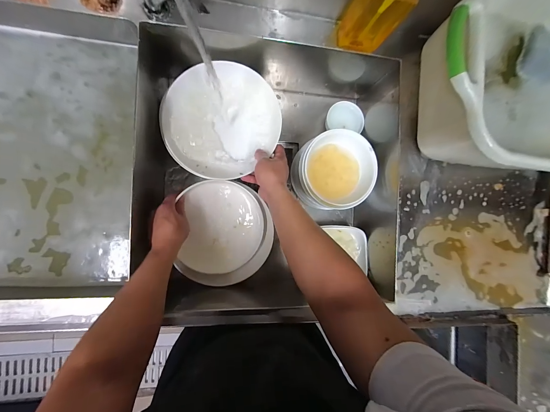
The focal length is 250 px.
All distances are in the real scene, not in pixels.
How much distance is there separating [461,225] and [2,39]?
3.396 ft

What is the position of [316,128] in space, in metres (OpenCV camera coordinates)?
(0.124, -0.228, 0.743)

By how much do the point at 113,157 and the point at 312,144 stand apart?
435 millimetres

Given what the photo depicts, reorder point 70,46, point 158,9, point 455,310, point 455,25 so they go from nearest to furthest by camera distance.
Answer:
1. point 455,25
2. point 158,9
3. point 70,46
4. point 455,310

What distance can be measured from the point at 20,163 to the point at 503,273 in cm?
109.2

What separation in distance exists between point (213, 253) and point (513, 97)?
27.78 inches

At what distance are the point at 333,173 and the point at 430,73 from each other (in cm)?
28.2

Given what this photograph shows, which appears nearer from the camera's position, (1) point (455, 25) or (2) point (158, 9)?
(1) point (455, 25)

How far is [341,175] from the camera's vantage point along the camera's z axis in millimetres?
639

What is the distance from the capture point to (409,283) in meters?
0.55

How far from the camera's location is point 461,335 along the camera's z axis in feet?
3.20

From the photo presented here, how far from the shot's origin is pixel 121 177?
53.0 centimetres

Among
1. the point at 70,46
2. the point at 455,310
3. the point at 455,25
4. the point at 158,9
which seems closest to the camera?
the point at 455,25

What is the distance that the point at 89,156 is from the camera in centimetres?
51.7

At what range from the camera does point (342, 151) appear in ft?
2.08

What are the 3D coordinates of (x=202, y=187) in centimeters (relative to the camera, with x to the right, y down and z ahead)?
(-17.5, -4.3, 60.3)

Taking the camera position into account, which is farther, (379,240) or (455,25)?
(379,240)

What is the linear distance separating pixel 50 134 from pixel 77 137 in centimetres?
4.9

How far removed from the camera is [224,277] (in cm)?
62.5

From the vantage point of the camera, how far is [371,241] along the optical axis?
0.64m

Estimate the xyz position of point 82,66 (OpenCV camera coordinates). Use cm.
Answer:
(-40.3, -29.2, 52.4)

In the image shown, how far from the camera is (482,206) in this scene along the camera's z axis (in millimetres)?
595

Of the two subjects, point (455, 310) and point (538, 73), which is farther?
point (455, 310)
